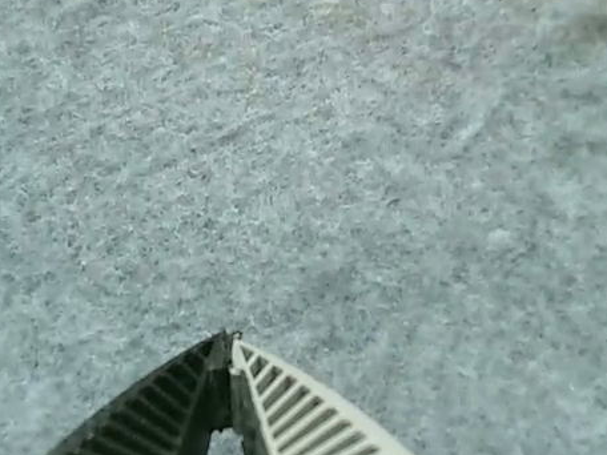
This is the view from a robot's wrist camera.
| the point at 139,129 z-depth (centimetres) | 16 |
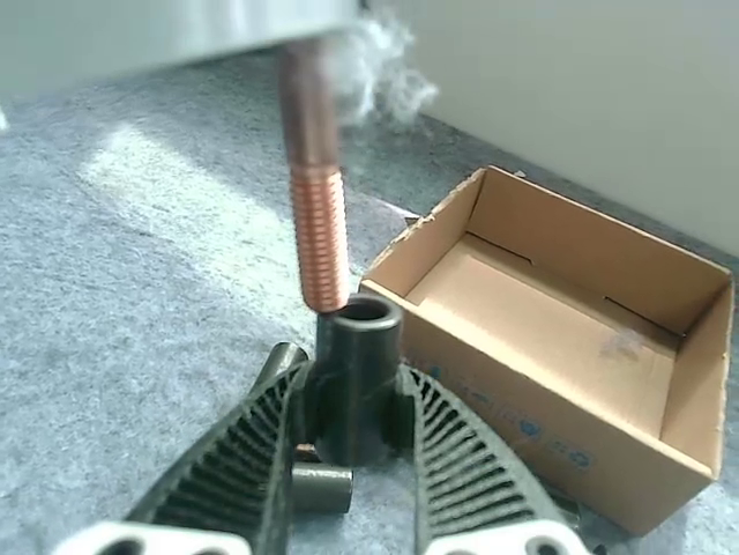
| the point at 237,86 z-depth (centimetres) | 48 |
